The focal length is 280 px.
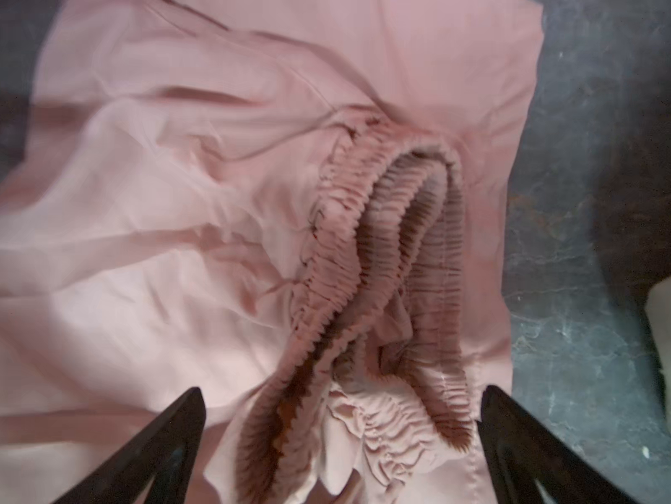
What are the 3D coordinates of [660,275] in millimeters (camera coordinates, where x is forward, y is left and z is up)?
(178, -208, -14)

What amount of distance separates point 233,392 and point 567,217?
0.733 feet

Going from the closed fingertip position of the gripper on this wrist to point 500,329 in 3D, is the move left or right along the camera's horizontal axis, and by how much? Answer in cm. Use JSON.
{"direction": "right", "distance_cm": 9.9}

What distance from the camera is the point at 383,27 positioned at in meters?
0.152

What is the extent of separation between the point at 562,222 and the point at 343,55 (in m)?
0.165

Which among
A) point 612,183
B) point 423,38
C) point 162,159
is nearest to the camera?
point 162,159

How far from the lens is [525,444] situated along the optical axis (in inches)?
2.82

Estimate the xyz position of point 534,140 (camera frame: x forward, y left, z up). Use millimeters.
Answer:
(182, -131, 69)

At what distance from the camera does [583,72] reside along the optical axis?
0.187 metres

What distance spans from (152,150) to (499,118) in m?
0.196

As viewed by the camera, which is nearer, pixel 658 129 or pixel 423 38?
pixel 423 38

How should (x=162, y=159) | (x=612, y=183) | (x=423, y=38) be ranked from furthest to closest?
(x=612, y=183) → (x=423, y=38) → (x=162, y=159)

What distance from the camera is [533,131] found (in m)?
0.182

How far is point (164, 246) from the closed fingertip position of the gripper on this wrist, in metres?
0.103

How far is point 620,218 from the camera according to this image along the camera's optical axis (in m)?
0.181

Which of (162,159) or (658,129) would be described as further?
(658,129)

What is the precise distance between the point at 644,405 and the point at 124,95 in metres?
0.335

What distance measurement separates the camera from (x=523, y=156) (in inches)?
7.12

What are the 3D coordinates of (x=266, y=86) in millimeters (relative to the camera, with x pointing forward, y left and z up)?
(136, 34, 75)

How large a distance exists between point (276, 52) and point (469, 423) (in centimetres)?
20.2

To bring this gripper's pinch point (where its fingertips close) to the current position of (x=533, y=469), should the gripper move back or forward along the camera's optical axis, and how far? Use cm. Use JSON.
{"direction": "back", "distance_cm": 2.7}

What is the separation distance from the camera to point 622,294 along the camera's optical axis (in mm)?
177

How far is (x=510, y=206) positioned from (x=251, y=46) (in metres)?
0.174

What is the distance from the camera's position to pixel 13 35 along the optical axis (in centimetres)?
17.3

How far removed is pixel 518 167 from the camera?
0.180m

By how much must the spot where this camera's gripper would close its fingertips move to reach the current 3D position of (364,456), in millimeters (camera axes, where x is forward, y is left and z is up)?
(51, -15, -49)
